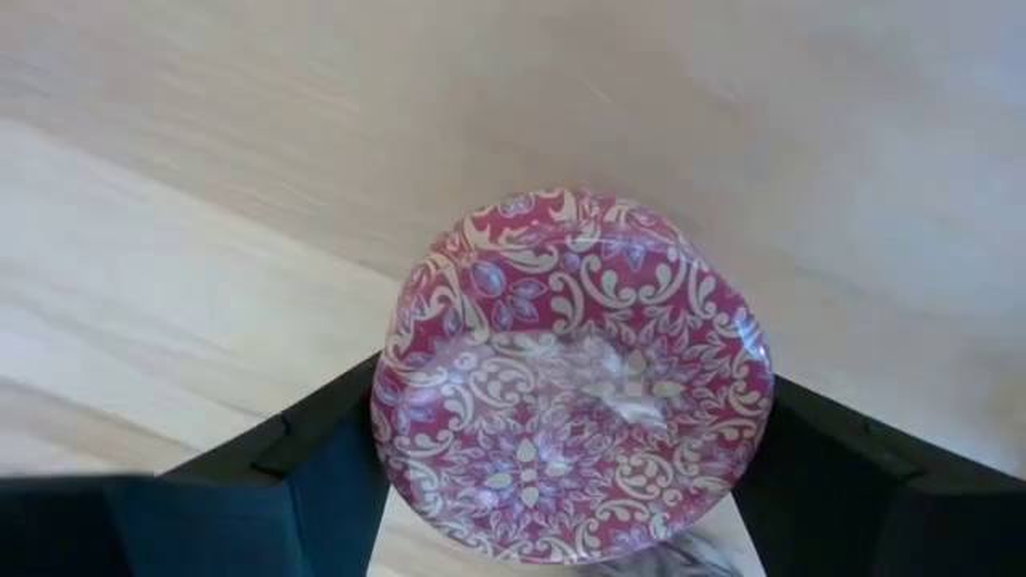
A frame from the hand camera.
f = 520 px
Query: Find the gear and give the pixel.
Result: not in this picture
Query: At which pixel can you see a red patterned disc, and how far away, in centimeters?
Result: 569,377, 7.6 cm
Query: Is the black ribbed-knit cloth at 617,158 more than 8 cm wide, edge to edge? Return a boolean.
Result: not found
